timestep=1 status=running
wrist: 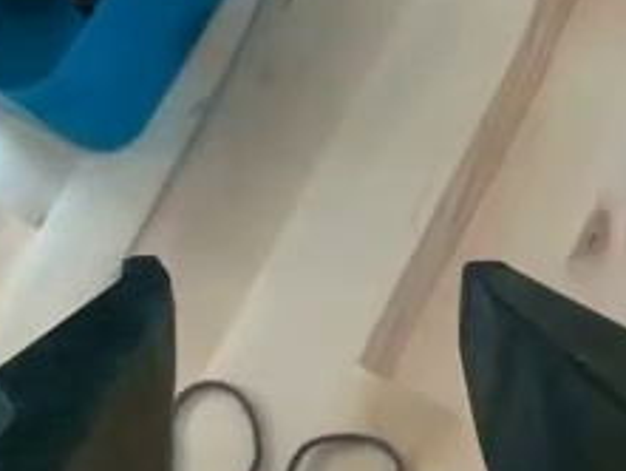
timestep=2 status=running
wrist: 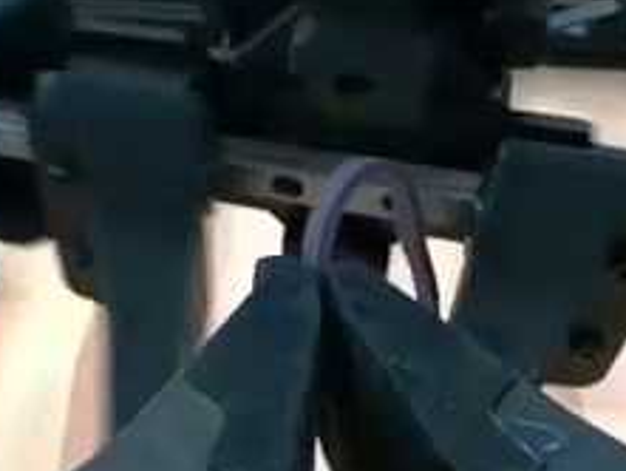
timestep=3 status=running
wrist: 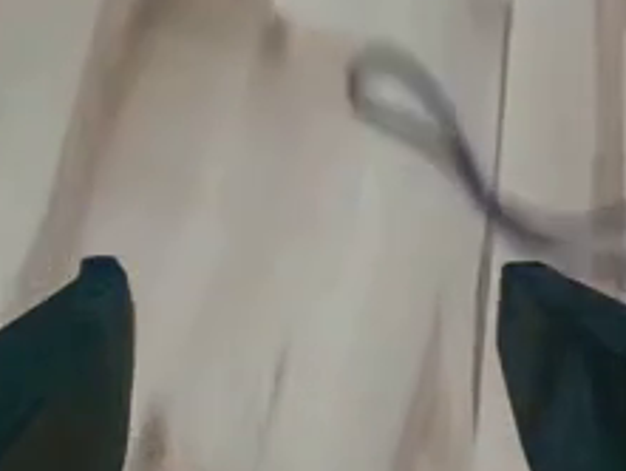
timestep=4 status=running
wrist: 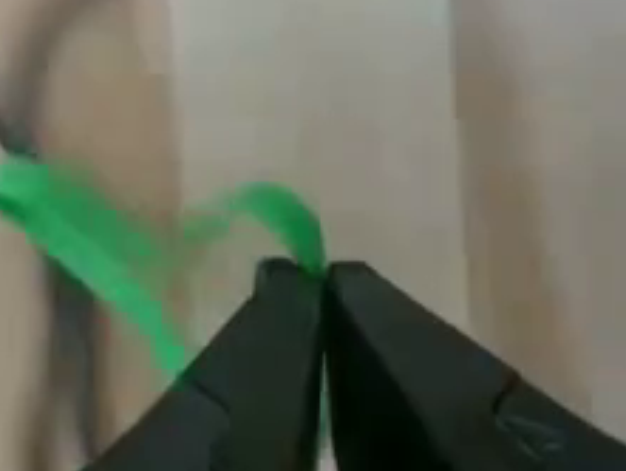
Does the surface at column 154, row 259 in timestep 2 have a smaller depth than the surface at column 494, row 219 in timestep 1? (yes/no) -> yes
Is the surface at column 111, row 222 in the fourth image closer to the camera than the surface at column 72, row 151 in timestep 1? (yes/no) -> yes
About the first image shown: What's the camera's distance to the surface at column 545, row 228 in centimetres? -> ~29.3 cm
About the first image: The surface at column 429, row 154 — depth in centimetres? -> ~31.1 cm
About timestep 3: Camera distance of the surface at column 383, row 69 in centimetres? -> ~31.2 cm
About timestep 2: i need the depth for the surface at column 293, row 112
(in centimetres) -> ~15.8 cm
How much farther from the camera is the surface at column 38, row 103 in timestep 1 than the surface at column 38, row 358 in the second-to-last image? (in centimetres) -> 21.2 cm
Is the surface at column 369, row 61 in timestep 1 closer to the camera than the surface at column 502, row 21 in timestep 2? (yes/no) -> no
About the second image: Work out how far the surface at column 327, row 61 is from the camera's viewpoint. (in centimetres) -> ~15.1 cm
